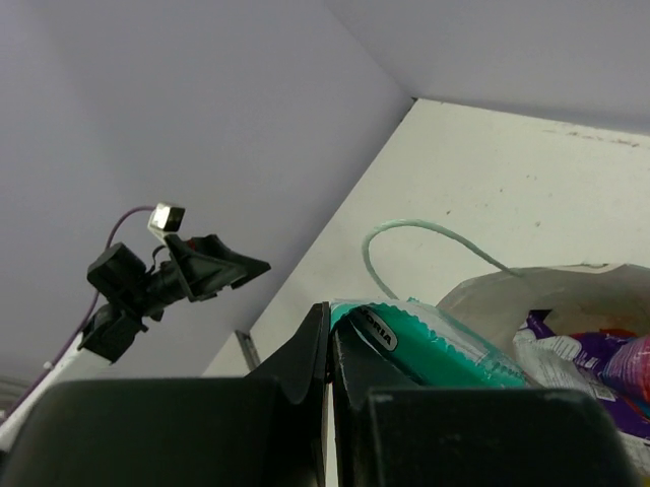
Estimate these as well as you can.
What's the depth of pixel x=94, y=268 in this frame in m?
=> 0.560m
checking depth order, pixel x=160, y=369 or pixel x=3, y=253 nearer the camera?
=> Pixel x=3, y=253
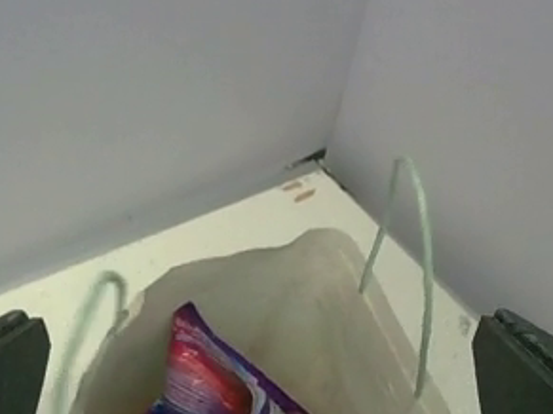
What's the depth of pixel x=472, y=38 in this frame in m?
=> 0.697m
checking depth order, pixel x=19, y=395 or pixel x=295, y=156 nearer the camera?
=> Pixel x=19, y=395
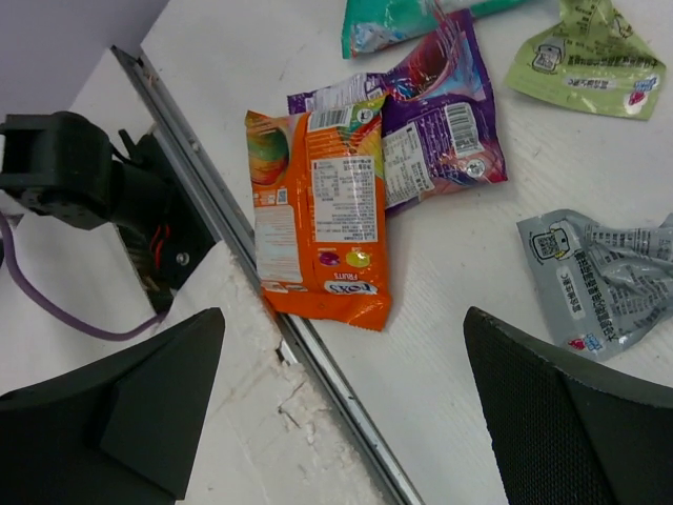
What's the depth of pixel x=381, y=460 in this frame in m?
=> 0.294m
checking depth order, pixel x=11, y=360 or pixel x=76, y=452 nearer the camera?
=> Pixel x=76, y=452
